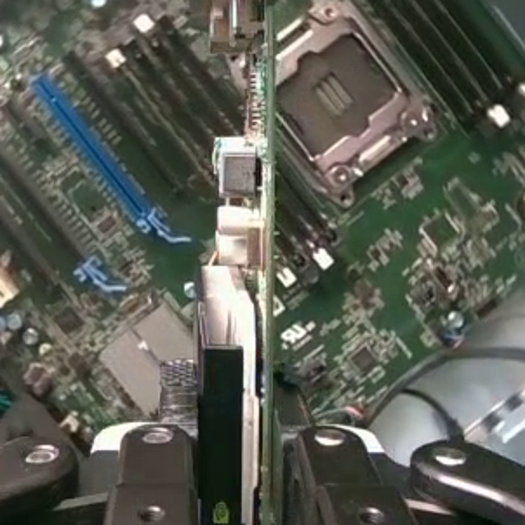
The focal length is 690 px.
Query: Horizontally in the photo, is the path from the motherboard near (44, 172) to the processor socket to the right or to the left?
Result: Right
Query: Is the processor socket narrow enough to fit between gripper fingers opened all the way to 40 mm? Write 1 for yes and 0 for no.
Result: 0
